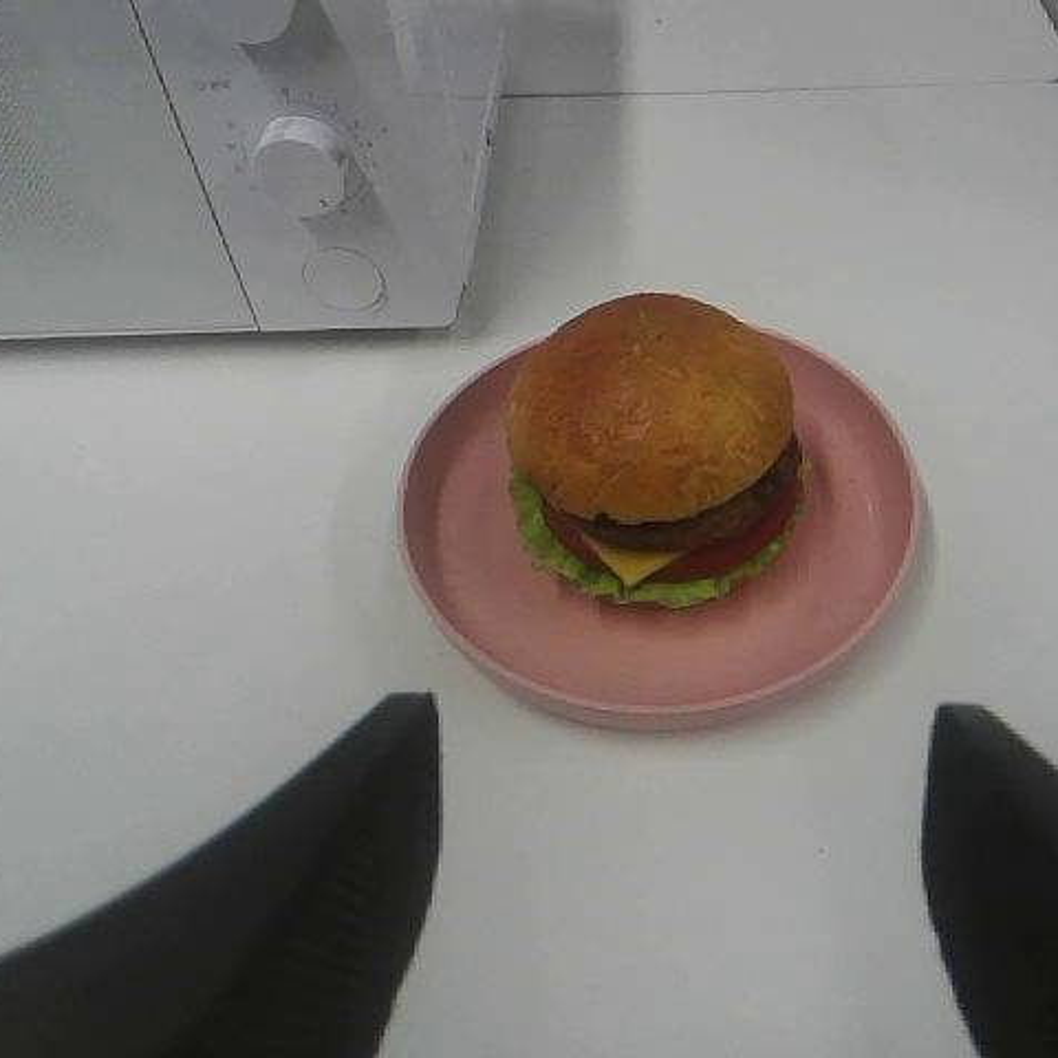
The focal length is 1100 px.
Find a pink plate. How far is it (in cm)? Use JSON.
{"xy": [856, 563], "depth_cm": 43.4}
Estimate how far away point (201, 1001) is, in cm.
6.8
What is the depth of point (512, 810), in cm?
36.9
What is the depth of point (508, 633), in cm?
41.2
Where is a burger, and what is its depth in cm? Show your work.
Pixel: (651, 441)
Endpoints: (653, 294), (653, 602)
Size in the image = 602 - 294 = 308 px
Actual size ≈ 11.2 cm
Depth = focal length · actual size / size in the image = 1100 · 11.2 / 308 = 40.0 cm
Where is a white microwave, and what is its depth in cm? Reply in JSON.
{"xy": [230, 155], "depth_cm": 45.0}
